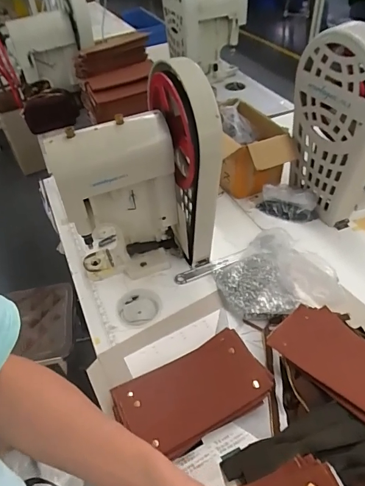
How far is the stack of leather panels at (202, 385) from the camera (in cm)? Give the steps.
Endpoints: (132, 432), (253, 355)
Real span ≈ 26.4 cm
Span in the image = √((253 - 132)² + (432 - 355)²) = 143 px
Focal length ≈ 380 px
Depth = focal length × real span / span in the image = 380 × 26.4 / 143 = 70.2 cm
